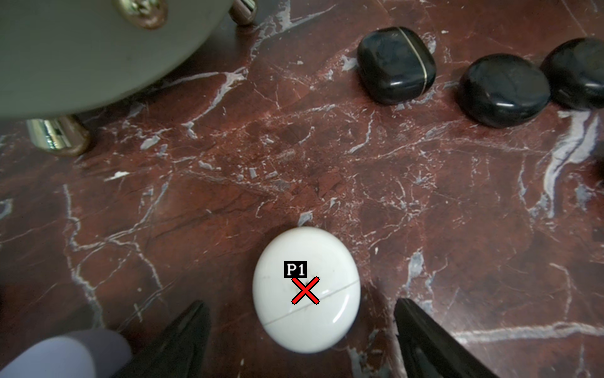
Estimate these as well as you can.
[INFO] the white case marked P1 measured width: 0.048 m
